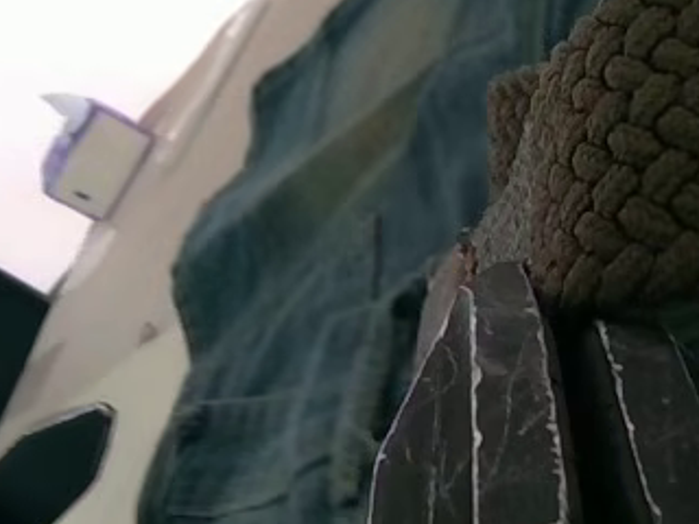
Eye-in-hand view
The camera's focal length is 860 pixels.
(1) Checking: how far is the point at x=151, y=118 from my camera right now?
Solution: Approx. 0.906 m.
(2) For this photo, is the point at x=239, y=483 or the point at x=571, y=177 closer to the camera?
Solution: The point at x=571, y=177.
(3) What's the camera's distance to the point at x=549, y=457?
Solution: Approx. 0.062 m.
(4) How much farther away does the point at x=212, y=132 sit than the point at x=621, y=230?
Solution: Approx. 0.590 m.
(5) depth from camera for the point at x=204, y=372
Solution: Approx. 0.397 m.
